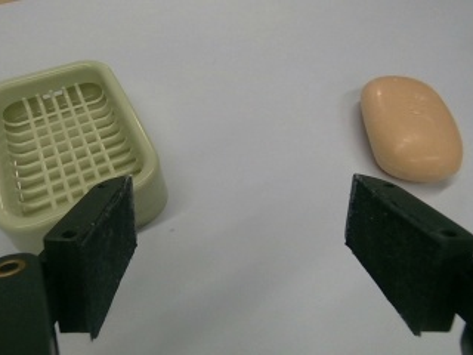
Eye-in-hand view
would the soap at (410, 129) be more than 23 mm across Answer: Yes.
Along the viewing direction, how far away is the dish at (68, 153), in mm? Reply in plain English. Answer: It's 192 mm away.
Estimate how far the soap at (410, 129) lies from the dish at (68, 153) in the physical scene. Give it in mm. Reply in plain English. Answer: It comes to 210 mm.
